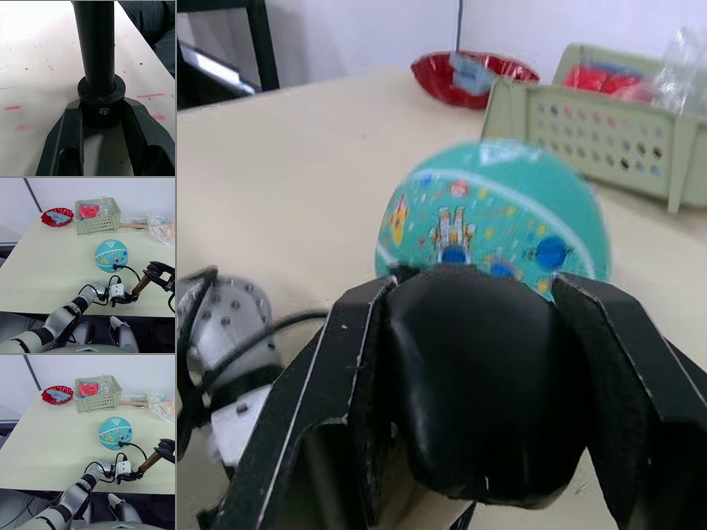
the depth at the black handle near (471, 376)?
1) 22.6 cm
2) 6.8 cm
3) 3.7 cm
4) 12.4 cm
2
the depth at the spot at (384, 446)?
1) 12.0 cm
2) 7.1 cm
2
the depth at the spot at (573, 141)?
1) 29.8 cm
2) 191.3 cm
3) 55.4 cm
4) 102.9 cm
3
